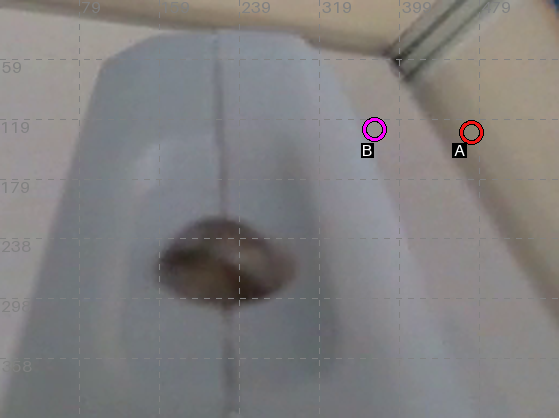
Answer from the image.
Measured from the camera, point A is 832 mm away.
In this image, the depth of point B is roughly 704 mm.
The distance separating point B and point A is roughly 168 mm.
